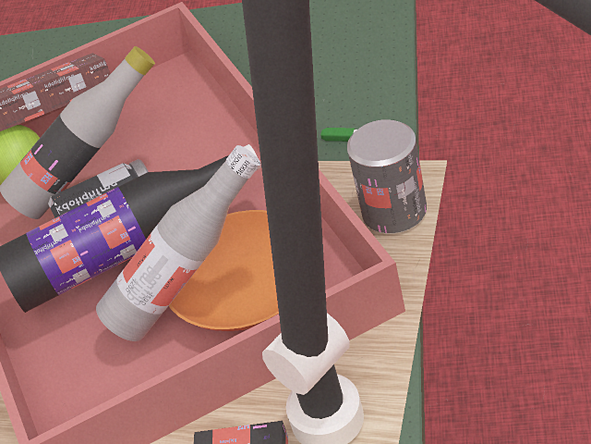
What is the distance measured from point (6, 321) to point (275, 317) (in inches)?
13.94

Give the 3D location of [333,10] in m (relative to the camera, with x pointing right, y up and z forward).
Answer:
(0.054, 0.298, 1.565)

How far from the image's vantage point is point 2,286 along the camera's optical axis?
129.7 cm

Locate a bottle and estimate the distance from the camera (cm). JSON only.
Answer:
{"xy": [73, 139], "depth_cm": 125.7}

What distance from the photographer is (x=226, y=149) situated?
139.1 centimetres

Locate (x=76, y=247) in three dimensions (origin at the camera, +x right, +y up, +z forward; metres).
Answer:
(-0.232, -0.027, 1.170)

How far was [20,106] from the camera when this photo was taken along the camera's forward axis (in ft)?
4.46

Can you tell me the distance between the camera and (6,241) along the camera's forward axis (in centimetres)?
135.1

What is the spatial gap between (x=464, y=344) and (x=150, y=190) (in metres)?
1.00

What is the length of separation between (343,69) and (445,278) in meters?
0.79

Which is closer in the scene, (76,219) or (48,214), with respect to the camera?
(76,219)

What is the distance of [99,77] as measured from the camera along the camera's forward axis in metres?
1.38

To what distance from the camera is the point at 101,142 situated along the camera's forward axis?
127.4 cm

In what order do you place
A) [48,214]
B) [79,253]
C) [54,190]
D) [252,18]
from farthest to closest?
[48,214]
[54,190]
[79,253]
[252,18]

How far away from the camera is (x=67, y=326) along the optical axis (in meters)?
1.23

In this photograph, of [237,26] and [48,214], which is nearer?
[48,214]

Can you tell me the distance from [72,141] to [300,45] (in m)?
0.63

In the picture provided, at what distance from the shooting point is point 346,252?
122.2 centimetres
